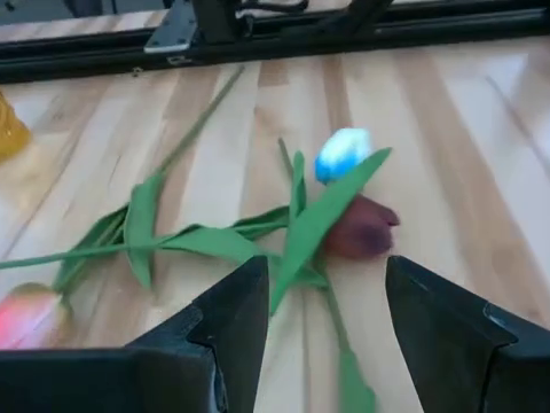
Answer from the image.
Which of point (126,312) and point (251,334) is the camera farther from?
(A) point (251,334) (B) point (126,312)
(B) point (126,312)
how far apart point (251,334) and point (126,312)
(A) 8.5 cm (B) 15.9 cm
(B) 15.9 cm
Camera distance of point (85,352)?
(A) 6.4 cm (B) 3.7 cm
(B) 3.7 cm
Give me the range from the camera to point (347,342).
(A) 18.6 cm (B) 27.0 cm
(A) 18.6 cm
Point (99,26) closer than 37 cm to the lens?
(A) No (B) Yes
(A) No
